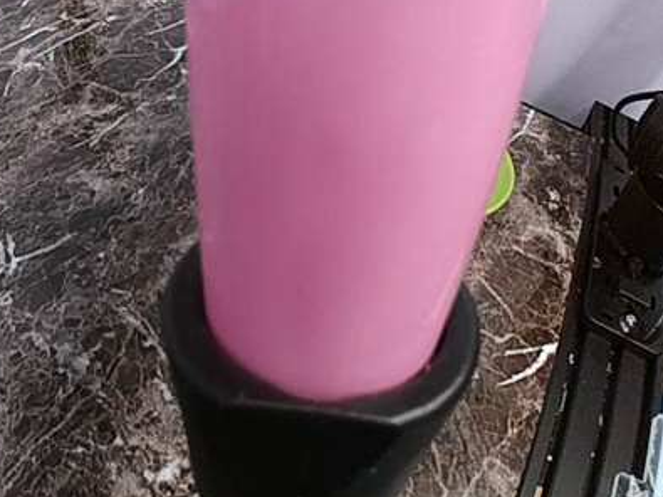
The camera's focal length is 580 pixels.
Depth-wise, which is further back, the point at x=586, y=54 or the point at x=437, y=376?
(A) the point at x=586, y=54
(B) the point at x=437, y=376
A
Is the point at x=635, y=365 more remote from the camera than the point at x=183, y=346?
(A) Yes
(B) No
A
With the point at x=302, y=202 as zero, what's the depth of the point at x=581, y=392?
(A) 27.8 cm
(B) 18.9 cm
A
